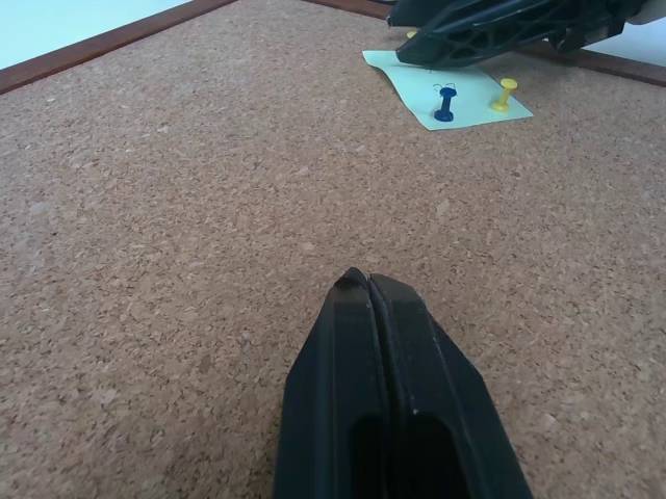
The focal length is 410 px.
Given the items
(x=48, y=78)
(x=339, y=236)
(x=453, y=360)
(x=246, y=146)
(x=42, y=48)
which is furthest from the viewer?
(x=42, y=48)

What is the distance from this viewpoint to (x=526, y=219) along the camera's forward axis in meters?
0.131

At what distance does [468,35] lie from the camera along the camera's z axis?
18.6 cm

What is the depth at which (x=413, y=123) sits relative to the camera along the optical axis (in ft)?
0.550

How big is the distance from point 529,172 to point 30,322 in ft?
0.529

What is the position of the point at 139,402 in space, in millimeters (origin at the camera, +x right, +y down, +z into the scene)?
(-42, 33, 88)

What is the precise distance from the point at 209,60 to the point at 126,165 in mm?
89

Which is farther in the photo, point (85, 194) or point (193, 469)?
point (85, 194)

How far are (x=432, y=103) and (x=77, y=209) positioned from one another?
143 mm

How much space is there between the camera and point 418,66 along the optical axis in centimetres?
20.0

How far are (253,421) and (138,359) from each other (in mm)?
32

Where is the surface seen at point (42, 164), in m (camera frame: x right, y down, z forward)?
(-0.102, -0.031, 0.143)

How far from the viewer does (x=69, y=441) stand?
3.25 inches

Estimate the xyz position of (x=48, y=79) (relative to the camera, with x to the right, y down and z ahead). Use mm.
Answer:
(-130, -80, 185)

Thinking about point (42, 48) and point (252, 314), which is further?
point (42, 48)

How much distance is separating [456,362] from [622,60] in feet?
0.742

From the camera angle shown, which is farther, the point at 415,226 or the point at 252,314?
the point at 415,226

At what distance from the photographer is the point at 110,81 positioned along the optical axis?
0.609 feet

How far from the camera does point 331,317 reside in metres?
0.078

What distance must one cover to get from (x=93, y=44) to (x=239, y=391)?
0.210 metres

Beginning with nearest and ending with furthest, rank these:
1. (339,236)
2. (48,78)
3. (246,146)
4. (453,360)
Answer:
(453,360)
(339,236)
(246,146)
(48,78)

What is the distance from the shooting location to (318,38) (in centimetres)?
22.4

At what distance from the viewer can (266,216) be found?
128 mm
